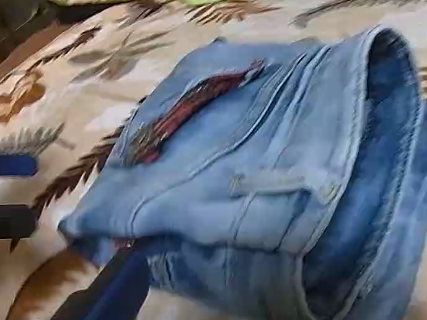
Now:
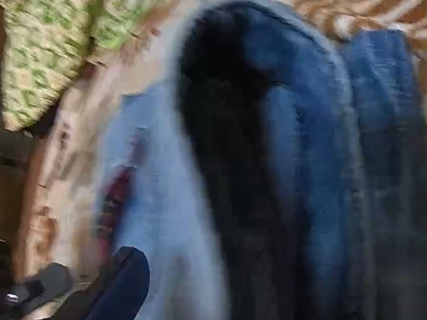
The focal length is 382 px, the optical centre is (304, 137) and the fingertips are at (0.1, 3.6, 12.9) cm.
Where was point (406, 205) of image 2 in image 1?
[424, 190]
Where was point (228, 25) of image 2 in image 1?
[384, 46]
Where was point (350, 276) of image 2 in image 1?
[380, 208]
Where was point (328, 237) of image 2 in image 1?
[367, 187]
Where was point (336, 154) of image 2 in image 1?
[398, 145]
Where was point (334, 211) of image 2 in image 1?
[379, 175]
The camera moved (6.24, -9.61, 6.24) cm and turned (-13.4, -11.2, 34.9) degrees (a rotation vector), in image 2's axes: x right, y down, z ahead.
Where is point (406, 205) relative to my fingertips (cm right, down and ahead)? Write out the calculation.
Same point in image 1: (424, 190)
Lens distortion: small
With the camera's turn undone = (424, 190) rotated by (13.4, 11.2, -34.9) degrees = (493, -5)
Parallax in y = -5 - 205 = -210 px
Pixels from centre = -5 - 137 = -142 px
Depth = (focal length * move down - pixels from centre * move ahead) / parallax = (382 * (-9.61) - (-142) * 6.24) / (-210) = (-3671.02 - (-886.08)) / (-210) = -2784.94 / (-210) = 13.3 cm
Right of the camera: about 3.7 cm
Down from the camera: about 2.5 cm
From the fingertips = (right, down, depth) - fingertips = (3.7, 2.5, 13.3) - (0.1, 3.6, 12.9) = (3.6, -1.1, 0.4) cm
Between the fingers? maybe
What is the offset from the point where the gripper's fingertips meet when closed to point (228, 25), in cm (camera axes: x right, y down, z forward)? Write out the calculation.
Same point in image 1: (384, 46)
Lens distortion: small
With the camera's turn undone = (384, 46) rotated by (13.4, 11.2, -34.9) degrees = (366, -117)
Parallax in y = -117 - 25 = -142 px
Pixels from centre = -117 - 137 = -254 px
Depth = (focal length * move down - pixels from centre * move ahead) / parallax = (382 * (-9.61) - (-254) * 6.24) / (-142) = (-3671.02 - (-1584.96)) / (-142) = -2086.06 / (-142) = 14.7 cm
Right of the camera: about -3.0 cm
Down from the camera: about -4.5 cm
From the fingertips = (right, down, depth) - fingertips = (-3.0, -4.5, 14.7) - (0.1, 3.6, 12.9) = (-3.1, -8.1, 1.8) cm
Between the fingers? no
